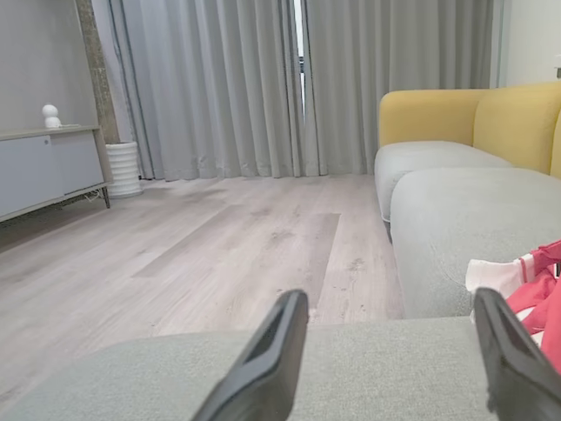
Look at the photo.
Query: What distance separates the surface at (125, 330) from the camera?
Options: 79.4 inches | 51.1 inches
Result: 51.1 inches
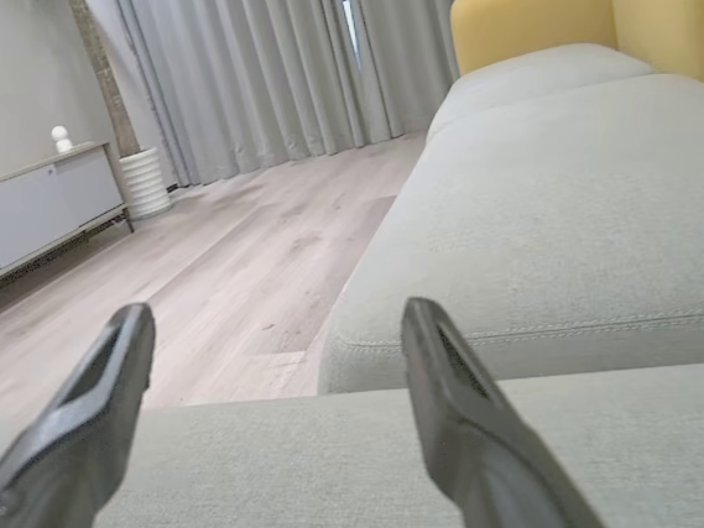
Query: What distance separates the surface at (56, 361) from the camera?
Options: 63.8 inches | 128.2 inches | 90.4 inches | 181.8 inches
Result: 63.8 inches
